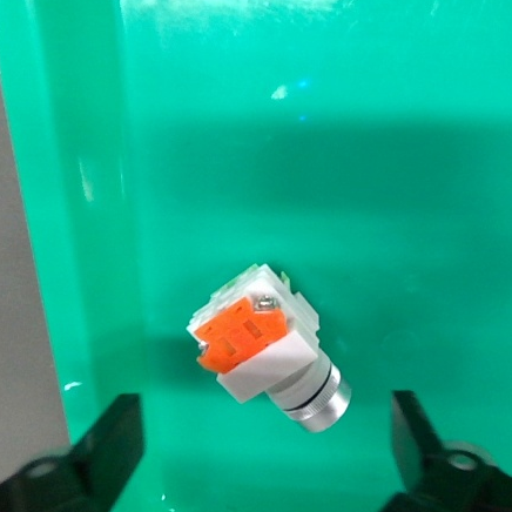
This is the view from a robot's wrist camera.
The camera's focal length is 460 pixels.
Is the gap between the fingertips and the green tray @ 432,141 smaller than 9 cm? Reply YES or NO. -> NO
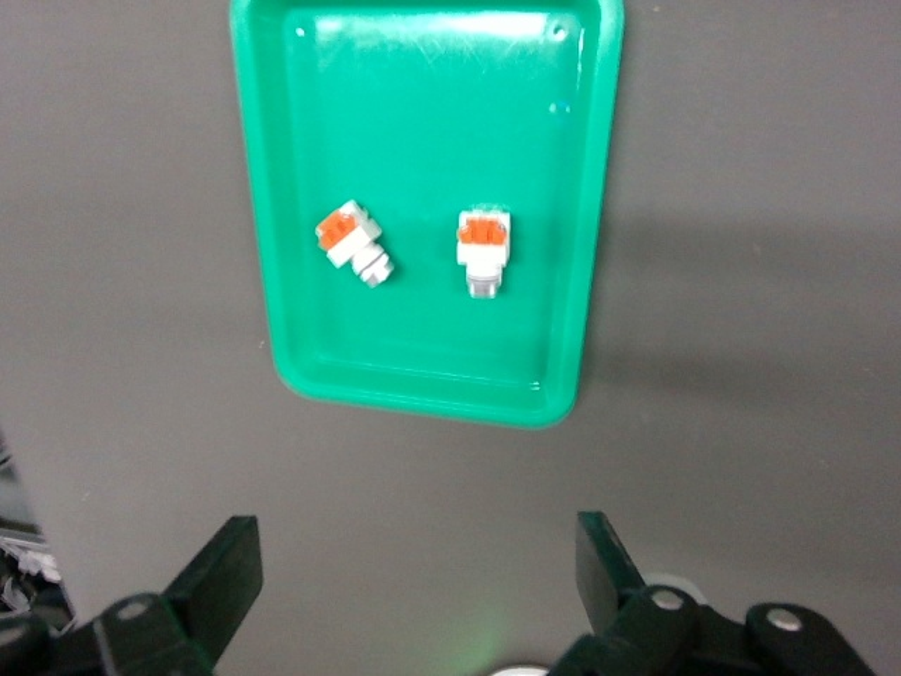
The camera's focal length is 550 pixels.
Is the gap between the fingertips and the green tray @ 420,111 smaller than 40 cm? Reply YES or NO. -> YES
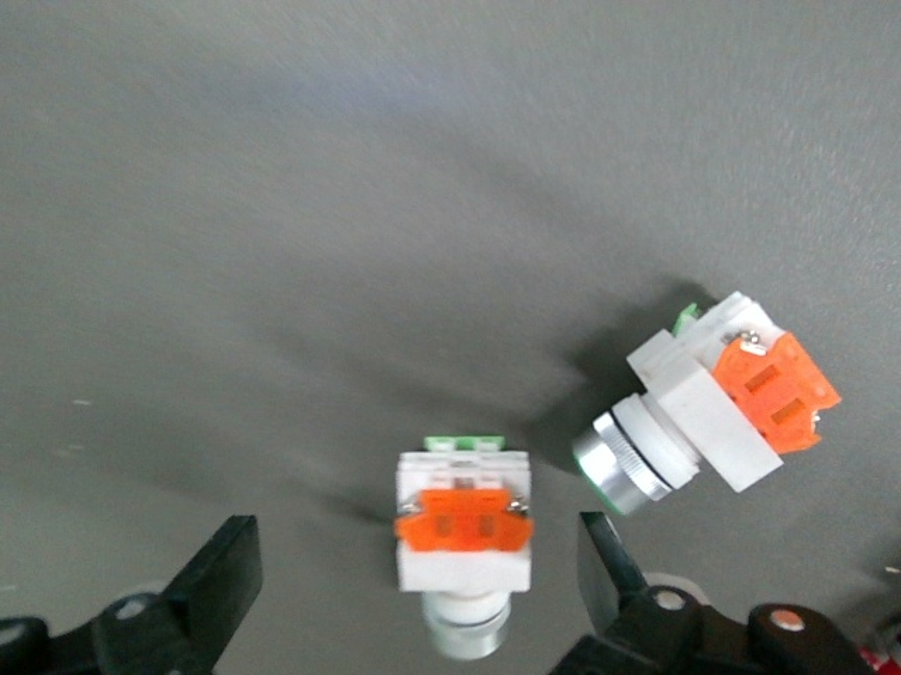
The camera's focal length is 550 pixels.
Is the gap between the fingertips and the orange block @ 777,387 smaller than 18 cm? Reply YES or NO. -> YES
